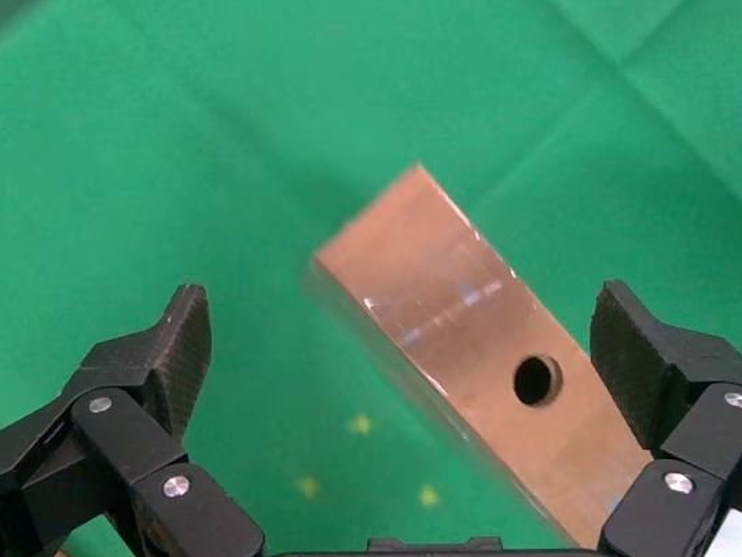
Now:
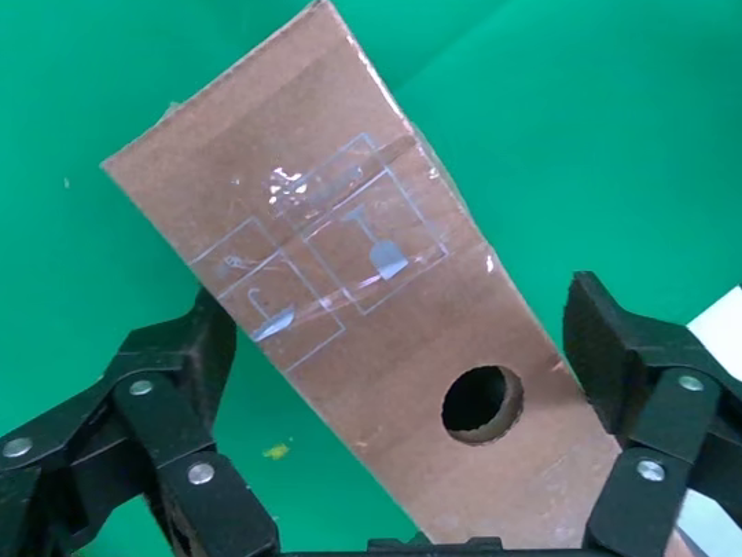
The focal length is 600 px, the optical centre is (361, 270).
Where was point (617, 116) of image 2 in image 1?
[611, 238]
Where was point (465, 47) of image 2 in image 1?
[482, 198]
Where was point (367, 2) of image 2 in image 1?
[407, 174]
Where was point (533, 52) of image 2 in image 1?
[535, 197]
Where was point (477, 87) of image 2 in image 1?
[496, 226]
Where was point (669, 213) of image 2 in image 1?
[673, 312]
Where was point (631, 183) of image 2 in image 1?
[634, 290]
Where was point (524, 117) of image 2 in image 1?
[536, 246]
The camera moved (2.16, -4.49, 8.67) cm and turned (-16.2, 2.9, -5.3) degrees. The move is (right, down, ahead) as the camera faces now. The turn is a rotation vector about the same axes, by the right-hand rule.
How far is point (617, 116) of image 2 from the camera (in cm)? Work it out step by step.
Match in image 1: (611, 238)
Lens distortion: small
Corrected for the turn = (611, 238) rotated by (16.2, -2.9, 5.3) degrees = (598, 87)
Disparity in y = 87 - 116 = -29 px
Pixels from centre = 87 - 270 = -183 px
Depth = (focal length * move down - pixels from centre * move ahead) / disparity = (600 * (-4.49) - (-183) * 8.67) / (-29) = (-2694 - (-1586.61)) / (-29) = -1107.39 / (-29) = 38.2 cm
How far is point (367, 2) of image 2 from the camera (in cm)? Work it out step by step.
Match in image 1: (407, 174)
Lens distortion: small
Corrected for the turn = (407, 174) rotated by (16.2, -2.9, 5.3) degrees = (397, -9)
Disparity in x = 397 - 367 = 30 px
Pixels from centre = 397 - 361 = 36 px
Depth = (focal length * move right - pixels from centre * move ahead) / disparity = (600 * 2.16 - 36 * 8.67) / 30 = (1296 - 312.12) / 30 = 983.88 / 30 = 32.8 cm
